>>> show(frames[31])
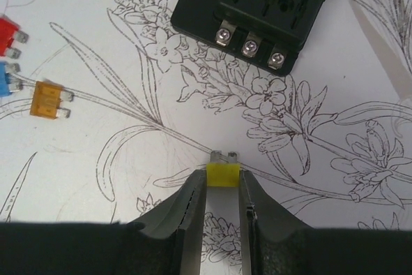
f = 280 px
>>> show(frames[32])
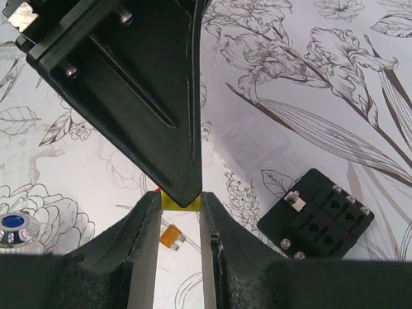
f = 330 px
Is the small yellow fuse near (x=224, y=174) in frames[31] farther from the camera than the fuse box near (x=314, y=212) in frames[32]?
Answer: nope
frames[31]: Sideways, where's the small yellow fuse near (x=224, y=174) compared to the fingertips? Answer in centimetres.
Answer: right: 0.5 centimetres
